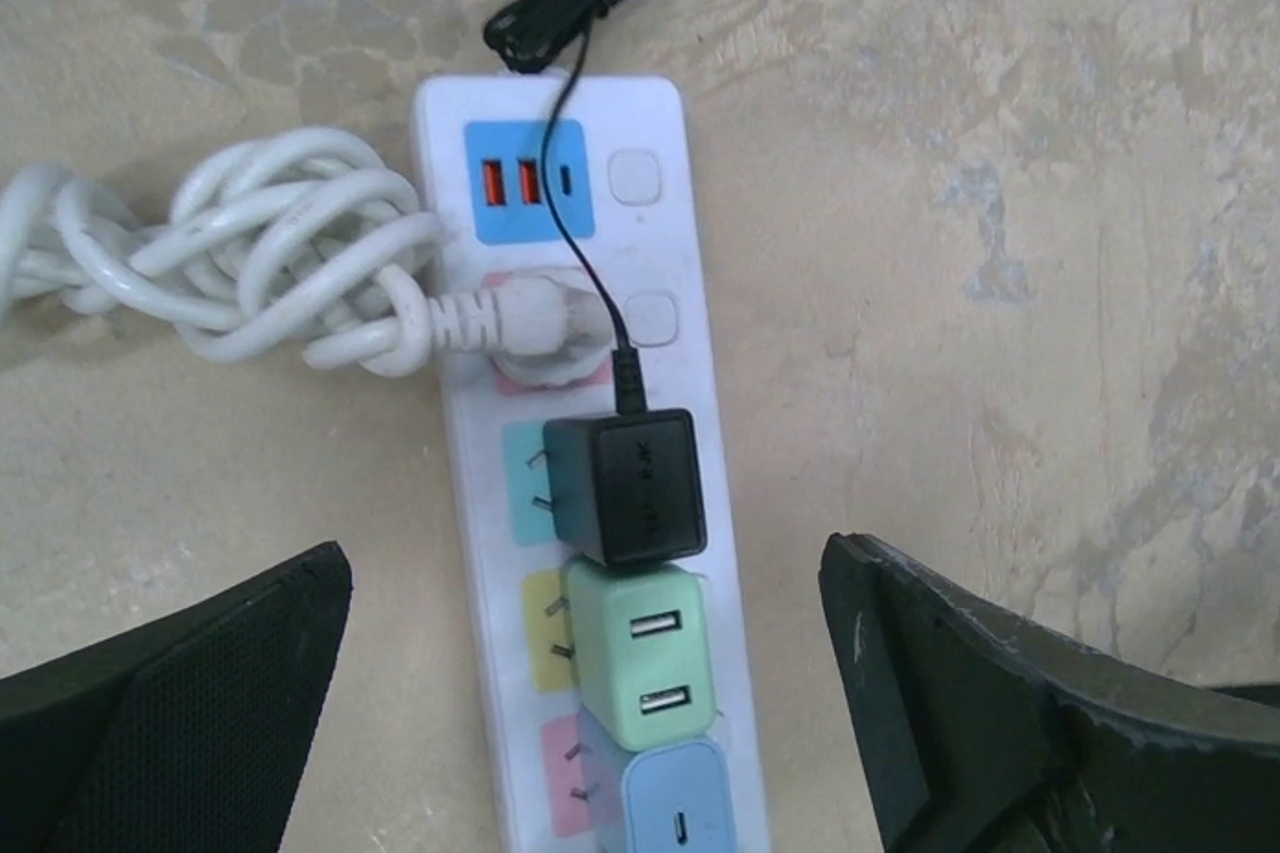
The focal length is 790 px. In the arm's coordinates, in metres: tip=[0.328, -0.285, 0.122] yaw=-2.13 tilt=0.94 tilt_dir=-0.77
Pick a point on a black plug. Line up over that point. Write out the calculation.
Black plug: at (625, 455)
Where the gripper would land: (530, 522)
Offset right in the image ≈ 0.015 m
Offset up in the image ≈ 0.018 m
Image right, in the arm's axes = (cos(yaw), sin(yaw)) = (cos(-2.13), sin(-2.13)) = (-0.531, -0.848)
Image up, in the arm's axes = (-sin(yaw), cos(yaw)) = (0.848, -0.531)
Move = offset right × image right + offset up × image up = 0.015 × (-0.531, -0.848) + 0.018 × (0.848, -0.531) = (0.007, -0.022) m
Goal = tip + move = (0.328, -0.285) + (0.007, -0.022) = (0.335, -0.307) m
Distance to move = √(0.007² + (-0.022)²) = 0.023 m
Lined up already (within 0.02 m)? 0.023 ≥ 0.02, so no
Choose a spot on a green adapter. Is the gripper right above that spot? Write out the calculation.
Green adapter: at (636, 612)
Where the gripper would land: (530, 522)
Offset right in the image ≈ 0.018 m
Offset up in the image ≈ -0.019 m
Image right, in the arm's axes = (cos(yaw), sin(yaw)) = (cos(-2.13), sin(-2.13)) = (-0.531, -0.848)
Image up, in the arm's axes = (-sin(yaw), cos(yaw)) = (0.848, -0.531)
Move = offset right × image right + offset up × image up = 0.018 × (-0.531, -0.848) + (-0.019) × (0.848, -0.531) = (-0.026, -0.005) m
Goal = tip + move = (0.328, -0.285) + (-0.026, -0.005) = (0.302, -0.290) m
Distance to move = √((-0.026)² + (-0.005)²) = 0.026 m
Lined up (within 0.02 m)? 0.026 ≥ 0.02, so no
